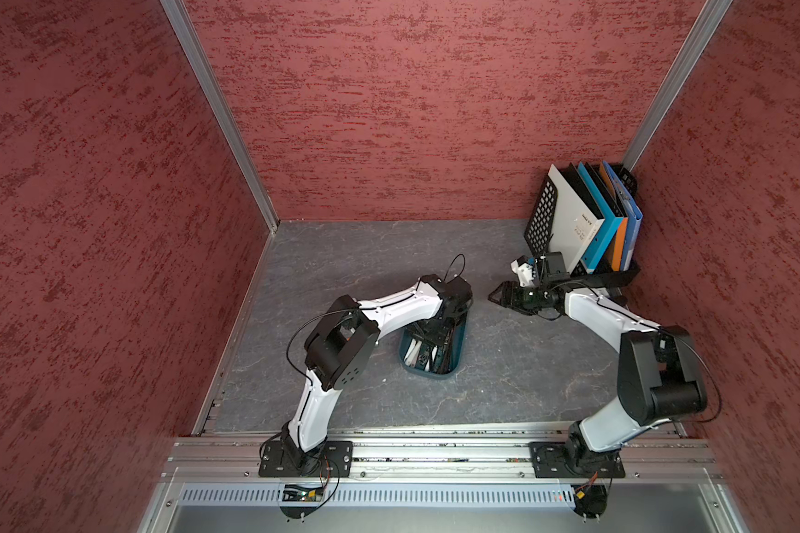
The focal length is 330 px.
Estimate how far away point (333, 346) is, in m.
0.54
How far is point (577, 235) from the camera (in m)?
0.89
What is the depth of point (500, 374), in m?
0.88
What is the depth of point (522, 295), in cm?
82.1
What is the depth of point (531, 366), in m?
0.90
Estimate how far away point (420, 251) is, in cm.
114.9
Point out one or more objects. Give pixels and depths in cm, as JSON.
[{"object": "purple iridescent spoon", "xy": [456, 318], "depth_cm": 93.6}]
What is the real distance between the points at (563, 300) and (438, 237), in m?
0.58
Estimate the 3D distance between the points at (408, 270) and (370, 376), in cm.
35.9
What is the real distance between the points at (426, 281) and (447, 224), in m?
0.58
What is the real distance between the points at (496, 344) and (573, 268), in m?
0.32
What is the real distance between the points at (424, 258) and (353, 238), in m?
0.27
